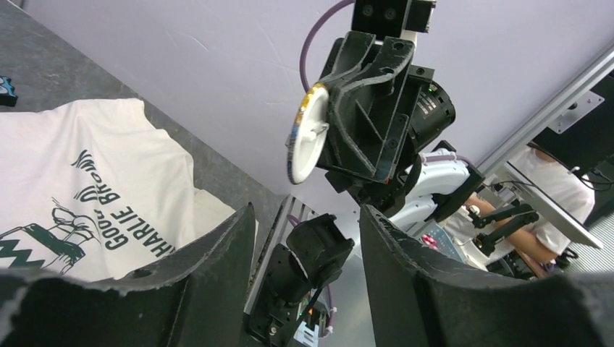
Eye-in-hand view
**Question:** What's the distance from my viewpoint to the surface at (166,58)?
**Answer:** The camera is 68.7 cm from the surface at (166,58).

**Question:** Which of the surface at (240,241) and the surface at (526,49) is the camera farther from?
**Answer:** The surface at (526,49) lies farther out.

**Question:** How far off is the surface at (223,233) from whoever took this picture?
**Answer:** I'd estimate 10.6 cm.

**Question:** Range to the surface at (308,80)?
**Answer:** It's roughly 68.0 cm from the lens.

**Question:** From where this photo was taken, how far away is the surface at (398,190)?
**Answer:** Roughly 33.2 cm from the viewpoint.

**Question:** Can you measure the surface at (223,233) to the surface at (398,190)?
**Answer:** Somewhere around 25.7 cm.

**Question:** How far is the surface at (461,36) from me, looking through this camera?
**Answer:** It's about 62.6 cm away.

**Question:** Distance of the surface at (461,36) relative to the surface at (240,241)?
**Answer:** I get 68.2 cm.

